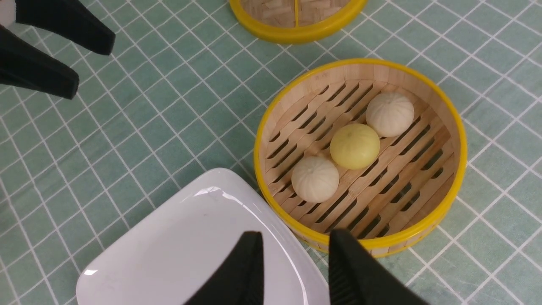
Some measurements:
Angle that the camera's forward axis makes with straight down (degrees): 29°
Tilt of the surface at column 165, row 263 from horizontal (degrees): 1°
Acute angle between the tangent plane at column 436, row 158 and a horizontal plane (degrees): 6°
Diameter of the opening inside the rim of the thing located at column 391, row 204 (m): 0.214 meters
